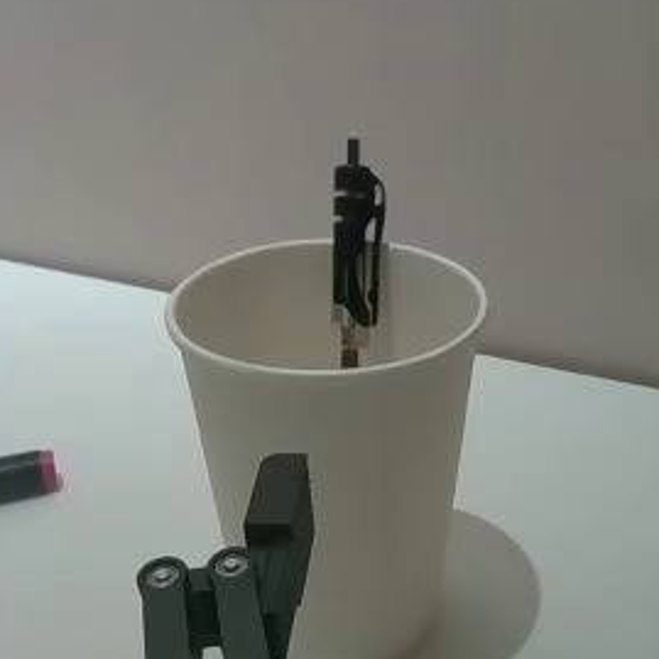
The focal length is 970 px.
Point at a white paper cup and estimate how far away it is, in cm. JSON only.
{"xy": [378, 425], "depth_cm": 24.2}
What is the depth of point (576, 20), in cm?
40.5
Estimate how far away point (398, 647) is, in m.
0.289
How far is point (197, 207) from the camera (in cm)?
51.6
